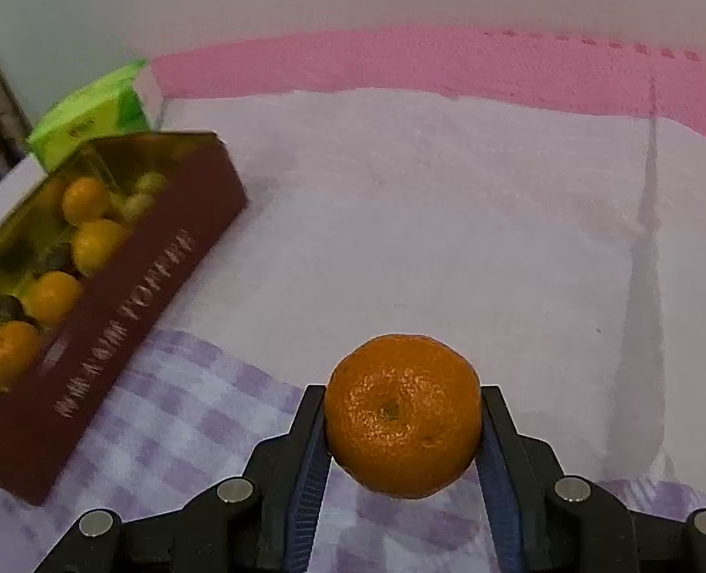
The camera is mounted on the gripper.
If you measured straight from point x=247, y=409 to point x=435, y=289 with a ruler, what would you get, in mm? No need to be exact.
97 mm.
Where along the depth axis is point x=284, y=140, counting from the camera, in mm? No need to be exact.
338 mm.
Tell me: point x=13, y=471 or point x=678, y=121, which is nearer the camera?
Point x=13, y=471.
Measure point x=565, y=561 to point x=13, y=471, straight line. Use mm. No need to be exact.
220 mm.
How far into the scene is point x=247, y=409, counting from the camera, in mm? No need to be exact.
190 mm.
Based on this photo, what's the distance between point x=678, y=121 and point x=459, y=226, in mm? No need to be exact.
183 mm.
